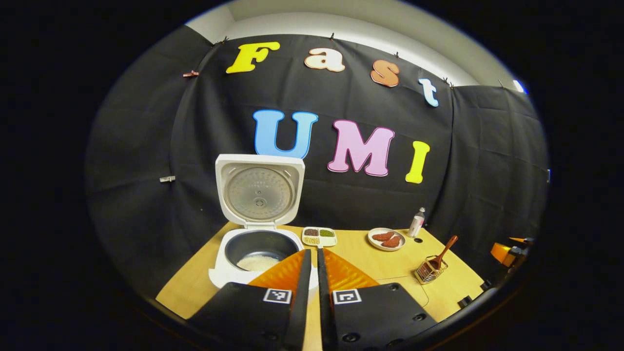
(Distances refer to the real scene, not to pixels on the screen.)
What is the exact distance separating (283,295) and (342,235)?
2.427 feet

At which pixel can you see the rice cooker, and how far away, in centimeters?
(253, 244), 44.0 centimeters

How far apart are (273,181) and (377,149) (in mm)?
614

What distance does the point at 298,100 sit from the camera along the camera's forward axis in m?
0.706

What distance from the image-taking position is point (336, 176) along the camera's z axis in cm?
81.8

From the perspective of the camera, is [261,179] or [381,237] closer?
[261,179]

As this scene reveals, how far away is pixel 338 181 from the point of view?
0.824 meters

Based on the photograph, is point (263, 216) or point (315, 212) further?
point (315, 212)

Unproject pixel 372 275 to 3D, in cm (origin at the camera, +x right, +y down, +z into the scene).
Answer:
(22.1, 39.8, 43.3)

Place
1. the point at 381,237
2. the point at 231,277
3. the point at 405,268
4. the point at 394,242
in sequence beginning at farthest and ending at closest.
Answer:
1. the point at 381,237
2. the point at 394,242
3. the point at 405,268
4. the point at 231,277

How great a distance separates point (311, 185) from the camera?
0.825 m

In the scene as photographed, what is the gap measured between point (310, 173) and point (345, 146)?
241 mm

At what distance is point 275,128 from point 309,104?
22.7 centimetres

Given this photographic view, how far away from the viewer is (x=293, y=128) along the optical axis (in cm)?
74.2

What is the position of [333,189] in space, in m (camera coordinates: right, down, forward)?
(0.118, 0.065, 0.835)

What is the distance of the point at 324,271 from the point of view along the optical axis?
3.87 inches

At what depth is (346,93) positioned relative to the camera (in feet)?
2.279

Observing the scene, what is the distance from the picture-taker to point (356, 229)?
89.7 centimetres
